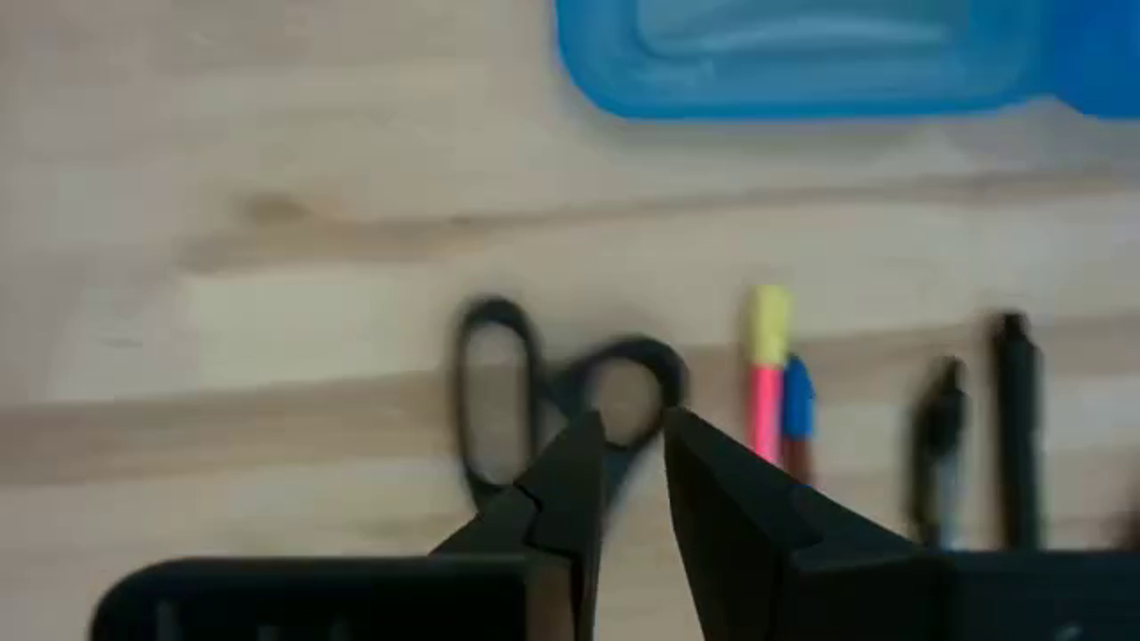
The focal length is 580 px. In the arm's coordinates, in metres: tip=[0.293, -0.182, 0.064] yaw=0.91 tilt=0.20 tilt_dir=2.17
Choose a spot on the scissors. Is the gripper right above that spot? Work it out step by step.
Scissors: at (556, 396)
Spot straight below the gripper: (597, 361)
Offset right in the picture ≈ -0.012 m
Offset up in the picture ≈ -0.011 m
Picture right, in the arm's axes = (cos(yaw), sin(yaw)) = (cos(0.91), sin(0.91)) = (0.614, 0.790)
Picture up, in the arm's axes = (-sin(yaw), cos(yaw)) = (-0.790, 0.614)
Move = offset right · picture right + offset up · picture up = -0.012 · (0.614, 0.790) + (-0.011) · (-0.790, 0.614) = (0.001, -0.016) m
Target = tip + move = (0.293, -0.182) + (0.001, -0.016) = (0.294, -0.198) m
Distance to move = √(0.001² + (-0.016)²) = 0.016 m
Lined up (within 0.02 m)? 0.016 < 0.02, so yes
